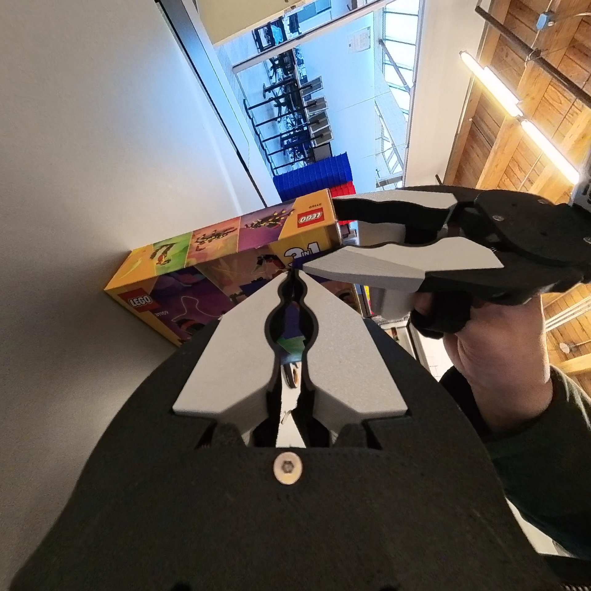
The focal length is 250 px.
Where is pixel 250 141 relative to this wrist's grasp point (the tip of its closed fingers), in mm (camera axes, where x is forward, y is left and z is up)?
(433, 105, 350)

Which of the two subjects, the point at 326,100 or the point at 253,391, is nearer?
the point at 253,391

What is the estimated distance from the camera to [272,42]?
4.943 m

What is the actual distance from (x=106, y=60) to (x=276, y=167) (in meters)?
4.826

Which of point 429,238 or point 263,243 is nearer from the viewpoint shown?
point 263,243

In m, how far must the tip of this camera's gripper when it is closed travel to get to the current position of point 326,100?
4.699

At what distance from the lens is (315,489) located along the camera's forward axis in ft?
0.155

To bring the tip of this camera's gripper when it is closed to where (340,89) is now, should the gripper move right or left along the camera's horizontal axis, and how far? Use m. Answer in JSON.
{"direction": "right", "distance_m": 0.667}

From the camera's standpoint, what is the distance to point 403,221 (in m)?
0.173

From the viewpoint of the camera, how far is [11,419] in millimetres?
110

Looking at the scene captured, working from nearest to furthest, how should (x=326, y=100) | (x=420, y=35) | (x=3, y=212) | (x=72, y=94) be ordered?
(x=3, y=212), (x=72, y=94), (x=420, y=35), (x=326, y=100)

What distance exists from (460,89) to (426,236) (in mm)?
5288

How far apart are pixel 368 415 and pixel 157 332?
7.40 inches

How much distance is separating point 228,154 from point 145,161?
23.7cm

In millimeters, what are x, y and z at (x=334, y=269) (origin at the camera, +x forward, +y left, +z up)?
(135, -21, 14)

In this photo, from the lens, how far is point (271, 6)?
233.2 cm

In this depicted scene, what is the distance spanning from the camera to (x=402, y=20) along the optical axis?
3203 mm

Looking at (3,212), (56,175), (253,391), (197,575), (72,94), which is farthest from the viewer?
(72,94)

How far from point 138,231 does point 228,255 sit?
4.39 inches

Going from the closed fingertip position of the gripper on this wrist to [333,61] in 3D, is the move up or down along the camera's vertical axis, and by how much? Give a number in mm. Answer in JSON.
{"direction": "up", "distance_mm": 3152}

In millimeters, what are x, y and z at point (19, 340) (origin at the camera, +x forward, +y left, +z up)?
(119, 132, -22)

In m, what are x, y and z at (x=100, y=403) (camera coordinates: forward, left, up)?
(0.147, 0.116, -0.064)

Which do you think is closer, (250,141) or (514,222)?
(514,222)

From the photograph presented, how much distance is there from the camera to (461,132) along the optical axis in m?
4.359

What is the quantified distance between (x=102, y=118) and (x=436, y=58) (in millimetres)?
4896

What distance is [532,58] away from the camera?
7.762ft

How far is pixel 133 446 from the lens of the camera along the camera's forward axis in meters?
0.058
